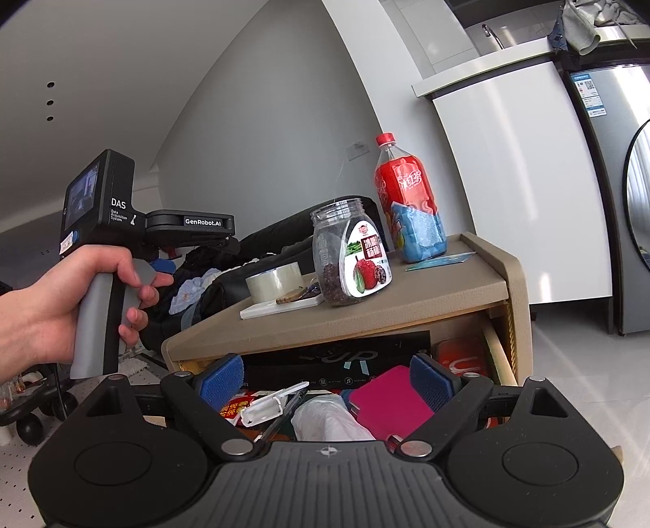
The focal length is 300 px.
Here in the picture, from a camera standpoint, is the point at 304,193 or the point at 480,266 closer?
the point at 480,266

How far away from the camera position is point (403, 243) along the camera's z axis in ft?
1.493

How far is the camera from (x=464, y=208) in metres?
1.008

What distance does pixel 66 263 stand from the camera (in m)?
0.168

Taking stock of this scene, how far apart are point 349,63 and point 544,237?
1531 mm

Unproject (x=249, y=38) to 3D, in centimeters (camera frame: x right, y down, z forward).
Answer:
(-63.7, -209.8, 182.9)

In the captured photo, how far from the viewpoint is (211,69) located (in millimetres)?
2235

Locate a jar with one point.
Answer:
(349,252)

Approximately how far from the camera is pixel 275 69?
1830 millimetres

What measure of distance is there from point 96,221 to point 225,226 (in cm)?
12.3

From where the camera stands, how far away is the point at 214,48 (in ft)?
6.287

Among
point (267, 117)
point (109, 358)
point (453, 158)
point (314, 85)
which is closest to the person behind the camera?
point (109, 358)

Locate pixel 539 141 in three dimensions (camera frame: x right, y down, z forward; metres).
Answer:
(0.636, -0.437, 0.654)

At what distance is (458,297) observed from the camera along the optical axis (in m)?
0.239

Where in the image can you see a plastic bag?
[329, 418]

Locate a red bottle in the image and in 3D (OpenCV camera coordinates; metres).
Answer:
(408, 203), at (0.125, -0.128, 0.432)

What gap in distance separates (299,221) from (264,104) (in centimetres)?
109.6

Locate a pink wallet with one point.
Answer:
(392, 400)

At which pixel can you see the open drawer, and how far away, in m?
[494,349], 0.227 m

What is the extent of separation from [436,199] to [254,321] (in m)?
0.933

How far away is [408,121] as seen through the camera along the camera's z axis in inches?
40.22

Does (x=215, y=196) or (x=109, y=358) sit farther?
(x=215, y=196)
